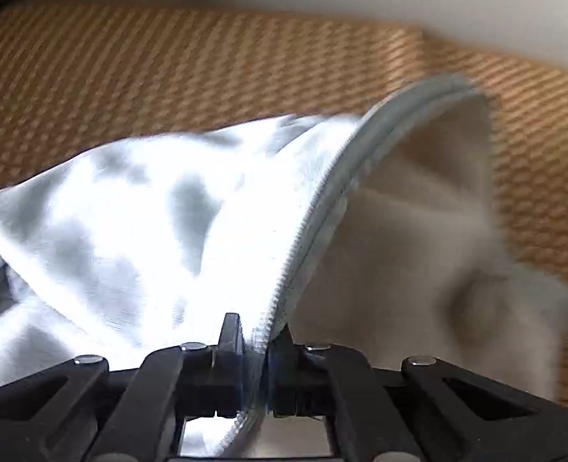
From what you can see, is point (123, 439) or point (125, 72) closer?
point (123, 439)

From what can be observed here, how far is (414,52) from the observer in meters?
0.439

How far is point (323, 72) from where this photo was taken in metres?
0.428

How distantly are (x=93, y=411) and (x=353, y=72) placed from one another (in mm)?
406

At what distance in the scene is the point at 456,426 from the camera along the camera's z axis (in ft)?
0.220

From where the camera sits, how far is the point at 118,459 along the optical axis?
0.059 meters

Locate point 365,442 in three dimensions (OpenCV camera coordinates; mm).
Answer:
(12, 31, 65)

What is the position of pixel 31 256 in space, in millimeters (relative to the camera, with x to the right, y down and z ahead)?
(-151, 15, 259)

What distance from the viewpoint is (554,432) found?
0.062m

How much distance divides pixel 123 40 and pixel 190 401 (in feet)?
1.473

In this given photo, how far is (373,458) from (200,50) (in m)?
0.446

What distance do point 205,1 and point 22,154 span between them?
0.251 meters

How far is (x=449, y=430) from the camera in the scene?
68 millimetres

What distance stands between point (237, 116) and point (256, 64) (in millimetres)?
64

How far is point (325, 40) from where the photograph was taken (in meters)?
0.445

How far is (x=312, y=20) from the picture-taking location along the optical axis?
458 millimetres

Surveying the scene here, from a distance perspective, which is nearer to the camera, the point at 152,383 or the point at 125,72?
the point at 152,383

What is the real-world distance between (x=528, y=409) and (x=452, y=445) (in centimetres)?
1.7

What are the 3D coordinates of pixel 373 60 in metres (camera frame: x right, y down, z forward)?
(0.087, -0.162, 0.434)

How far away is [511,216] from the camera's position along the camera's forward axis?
36.8cm
